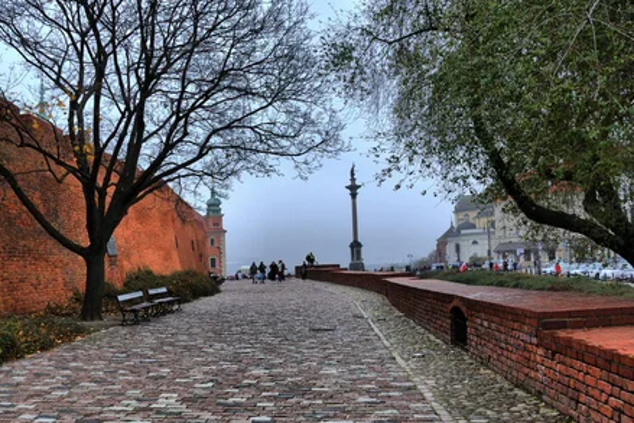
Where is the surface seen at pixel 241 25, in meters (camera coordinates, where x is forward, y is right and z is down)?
(13.76, -1.67, -4.10)

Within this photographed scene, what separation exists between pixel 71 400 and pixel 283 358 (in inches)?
130

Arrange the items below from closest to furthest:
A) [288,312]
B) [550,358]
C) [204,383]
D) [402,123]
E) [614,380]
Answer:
[614,380] < [550,358] < [204,383] < [402,123] < [288,312]

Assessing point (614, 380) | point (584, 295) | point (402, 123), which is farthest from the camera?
point (402, 123)

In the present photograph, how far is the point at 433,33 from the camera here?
9.69 m

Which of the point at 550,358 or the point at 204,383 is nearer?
the point at 550,358

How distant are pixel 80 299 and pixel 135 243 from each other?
10827mm

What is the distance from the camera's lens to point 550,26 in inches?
227

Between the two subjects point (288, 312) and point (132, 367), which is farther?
point (288, 312)

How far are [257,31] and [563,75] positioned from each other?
9258mm

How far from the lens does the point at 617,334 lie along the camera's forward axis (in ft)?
17.0

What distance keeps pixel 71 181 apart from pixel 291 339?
1288 cm

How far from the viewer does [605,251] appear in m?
11.0

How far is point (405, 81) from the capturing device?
31.1ft

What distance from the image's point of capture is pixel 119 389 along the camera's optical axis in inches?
258

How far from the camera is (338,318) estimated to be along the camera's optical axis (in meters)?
14.4

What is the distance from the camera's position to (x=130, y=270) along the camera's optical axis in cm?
2550

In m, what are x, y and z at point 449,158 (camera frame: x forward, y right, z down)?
(8.91, 1.86, -0.74)

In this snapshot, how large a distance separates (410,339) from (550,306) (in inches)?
175

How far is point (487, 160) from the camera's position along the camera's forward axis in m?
8.92

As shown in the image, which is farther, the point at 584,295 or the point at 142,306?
the point at 142,306

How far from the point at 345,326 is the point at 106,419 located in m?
7.75

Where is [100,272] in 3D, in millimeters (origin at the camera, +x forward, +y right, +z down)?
(13999, -5032, 1406)
